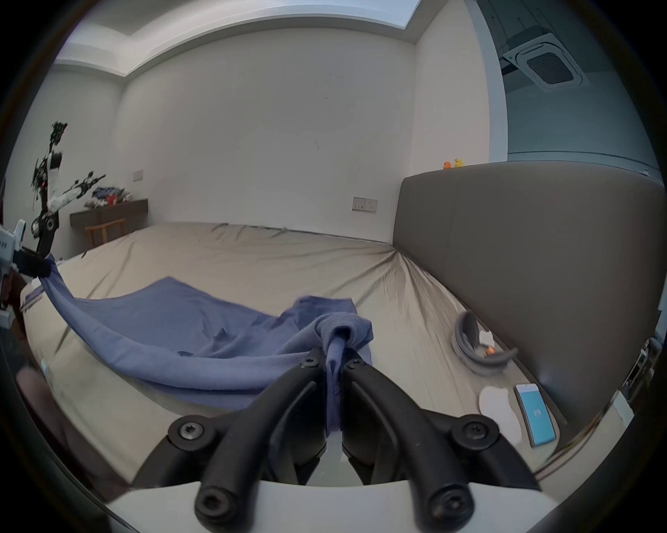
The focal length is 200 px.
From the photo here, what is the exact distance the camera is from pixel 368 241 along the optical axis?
1.366 meters

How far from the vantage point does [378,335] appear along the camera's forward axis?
1.402 ft

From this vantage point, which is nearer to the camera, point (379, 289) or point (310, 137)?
point (379, 289)

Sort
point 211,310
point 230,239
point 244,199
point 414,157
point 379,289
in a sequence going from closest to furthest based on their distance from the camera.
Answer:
point 211,310, point 379,289, point 230,239, point 414,157, point 244,199

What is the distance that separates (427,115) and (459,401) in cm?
143.1

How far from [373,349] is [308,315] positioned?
0.161 metres

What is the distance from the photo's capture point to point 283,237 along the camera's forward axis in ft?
3.835

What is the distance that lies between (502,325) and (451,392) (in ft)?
0.909

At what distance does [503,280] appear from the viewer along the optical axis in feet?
1.336

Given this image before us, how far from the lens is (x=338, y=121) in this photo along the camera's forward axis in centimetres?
115.0

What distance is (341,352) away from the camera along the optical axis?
103mm

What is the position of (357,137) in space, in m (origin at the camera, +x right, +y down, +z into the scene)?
(0.170, -0.915, 1.194)

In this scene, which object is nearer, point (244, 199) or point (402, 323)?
point (402, 323)

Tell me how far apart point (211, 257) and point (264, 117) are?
1126mm

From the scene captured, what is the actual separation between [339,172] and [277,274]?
952 mm

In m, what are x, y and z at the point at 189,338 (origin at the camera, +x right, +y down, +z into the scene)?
(-0.290, 0.144, 0.310)

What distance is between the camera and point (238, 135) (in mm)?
1154

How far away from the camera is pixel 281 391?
0.066m

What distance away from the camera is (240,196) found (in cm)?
132.5

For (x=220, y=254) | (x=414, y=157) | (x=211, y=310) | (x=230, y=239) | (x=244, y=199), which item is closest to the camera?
(x=211, y=310)

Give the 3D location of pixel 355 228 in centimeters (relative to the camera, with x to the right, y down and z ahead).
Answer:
(15.9, -28.2, 142.8)

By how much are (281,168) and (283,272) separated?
3.078 ft
